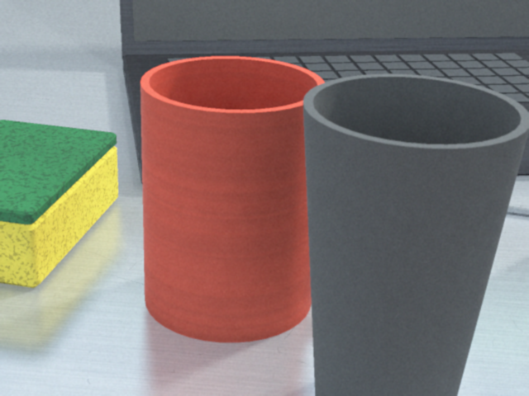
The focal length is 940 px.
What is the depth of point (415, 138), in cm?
32.0
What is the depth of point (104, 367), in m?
0.344
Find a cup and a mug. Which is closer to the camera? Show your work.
Cup: at (403, 226), depth ≈ 26.7 cm
Mug: at (226, 197), depth ≈ 33.6 cm
Compare the depths: 26.7 < 33.6
Closer: cup
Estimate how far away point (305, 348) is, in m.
0.360
